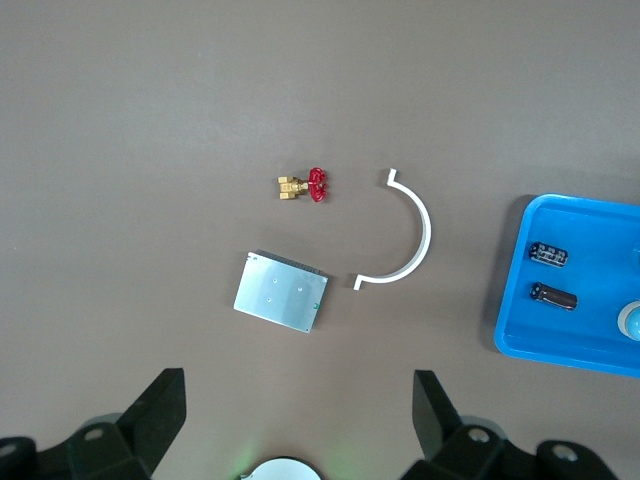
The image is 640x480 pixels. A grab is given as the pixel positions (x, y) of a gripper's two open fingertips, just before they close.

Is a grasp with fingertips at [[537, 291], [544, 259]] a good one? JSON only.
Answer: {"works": false, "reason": "finger_hits_object"}

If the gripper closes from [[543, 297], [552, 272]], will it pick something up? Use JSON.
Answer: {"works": false, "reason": "misses"}

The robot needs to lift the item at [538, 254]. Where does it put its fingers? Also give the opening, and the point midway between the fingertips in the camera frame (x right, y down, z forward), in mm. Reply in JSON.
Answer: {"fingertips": [[540, 269], [549, 236]], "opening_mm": 53, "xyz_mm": [351, 14, 610]}

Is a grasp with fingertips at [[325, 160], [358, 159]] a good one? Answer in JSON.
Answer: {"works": false, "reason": "misses"}

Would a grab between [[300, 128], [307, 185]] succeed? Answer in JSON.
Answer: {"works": false, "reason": "finger_hits_object"}

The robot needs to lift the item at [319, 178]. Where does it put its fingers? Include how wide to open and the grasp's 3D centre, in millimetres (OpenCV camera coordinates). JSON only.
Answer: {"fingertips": [[303, 184], [331, 184]], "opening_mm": 44, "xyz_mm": [-9, -93, 605]}

